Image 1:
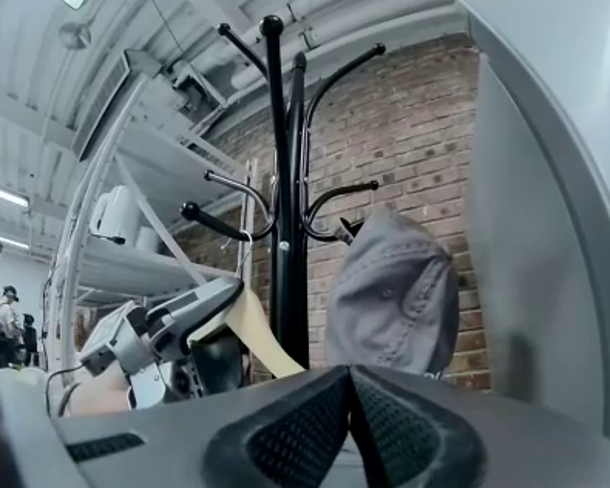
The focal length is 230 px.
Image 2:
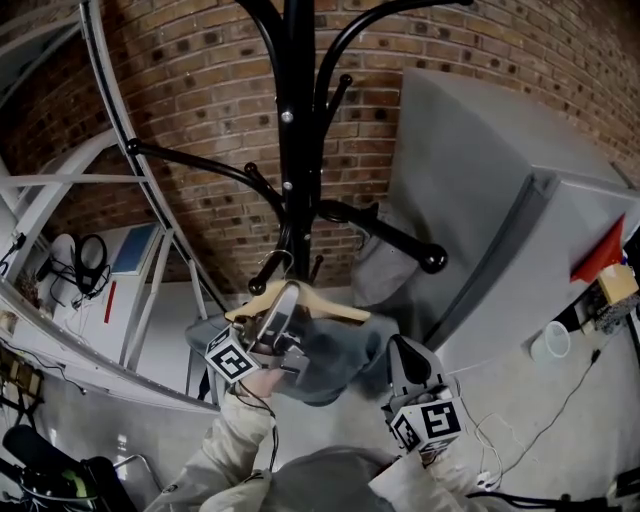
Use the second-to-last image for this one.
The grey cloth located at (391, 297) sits 191mm from the camera.
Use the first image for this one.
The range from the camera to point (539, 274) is 155mm.
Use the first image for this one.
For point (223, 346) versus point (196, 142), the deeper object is point (196, 142).
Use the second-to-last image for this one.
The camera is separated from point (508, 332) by 269mm.
